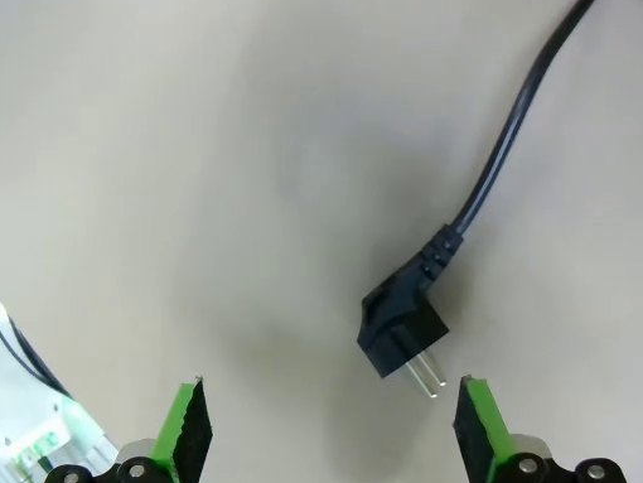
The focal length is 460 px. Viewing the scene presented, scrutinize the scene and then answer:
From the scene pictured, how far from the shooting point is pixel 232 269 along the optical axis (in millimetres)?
224

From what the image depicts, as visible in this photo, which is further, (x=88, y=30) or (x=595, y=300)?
(x=88, y=30)

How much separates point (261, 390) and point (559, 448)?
0.161 m

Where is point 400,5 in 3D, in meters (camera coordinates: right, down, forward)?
(0.037, -0.111, 0.194)

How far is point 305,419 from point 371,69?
176mm

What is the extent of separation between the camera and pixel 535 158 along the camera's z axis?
0.189 meters

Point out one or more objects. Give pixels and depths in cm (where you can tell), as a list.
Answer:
- cable (509,143)
- plug (402,333): 18.0 cm

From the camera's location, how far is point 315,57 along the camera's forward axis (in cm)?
20.5

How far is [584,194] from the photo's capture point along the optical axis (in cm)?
18.6

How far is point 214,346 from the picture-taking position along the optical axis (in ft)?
0.759

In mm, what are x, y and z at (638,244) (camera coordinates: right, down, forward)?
(151, -1, 182)

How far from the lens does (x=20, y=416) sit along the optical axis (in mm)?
382

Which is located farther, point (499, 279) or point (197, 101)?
point (197, 101)

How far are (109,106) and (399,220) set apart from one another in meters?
0.169

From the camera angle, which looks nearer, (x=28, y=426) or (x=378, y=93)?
(x=378, y=93)

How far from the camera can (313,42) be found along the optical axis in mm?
204

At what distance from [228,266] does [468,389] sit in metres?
0.139

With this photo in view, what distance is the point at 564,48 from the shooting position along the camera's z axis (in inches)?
7.08
